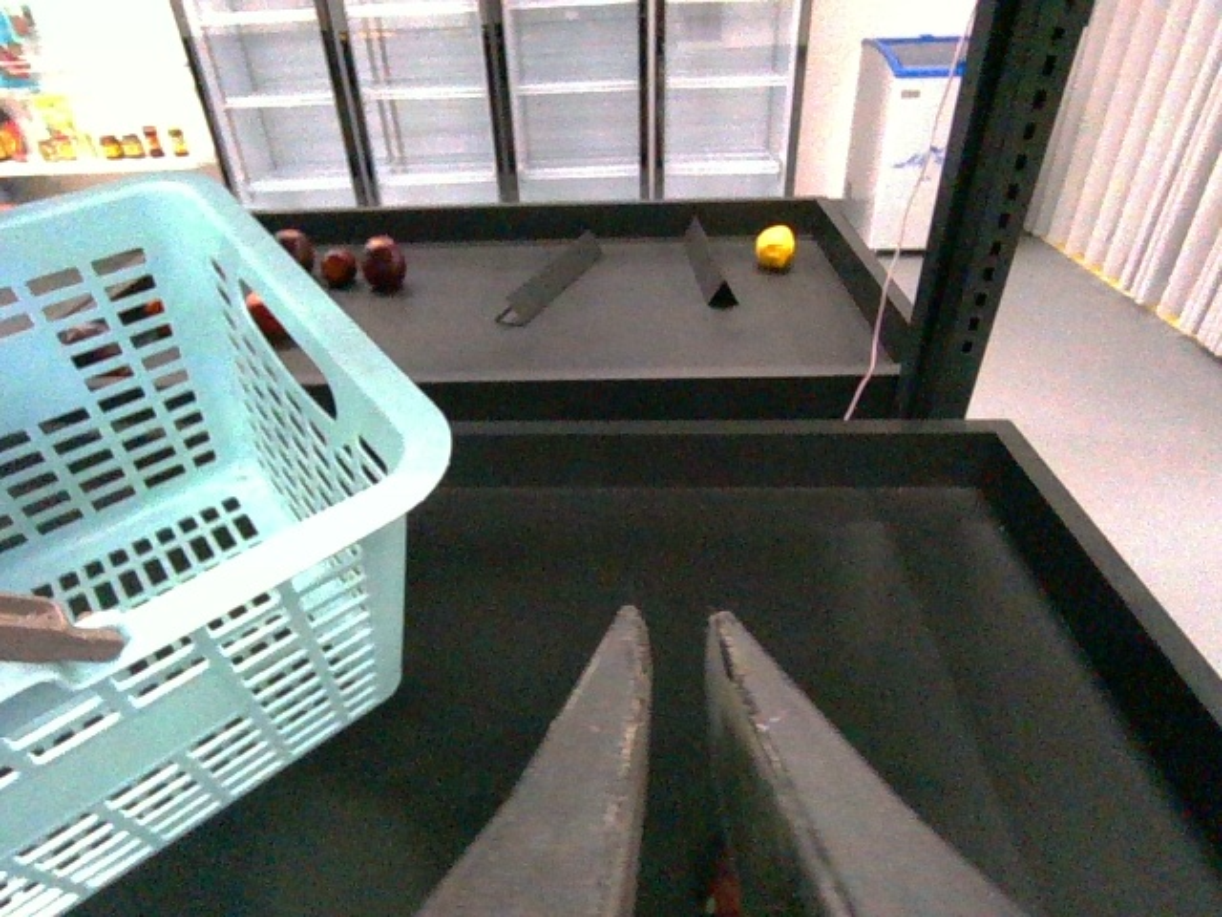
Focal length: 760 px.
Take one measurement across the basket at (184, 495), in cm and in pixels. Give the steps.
Actual size ~ 28.6 cm
Edges: (225, 193), (225, 805)
Size in the image = 805 - 193 = 612 px
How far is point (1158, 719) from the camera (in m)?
0.532
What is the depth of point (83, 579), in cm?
44.4
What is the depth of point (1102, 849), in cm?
47.9
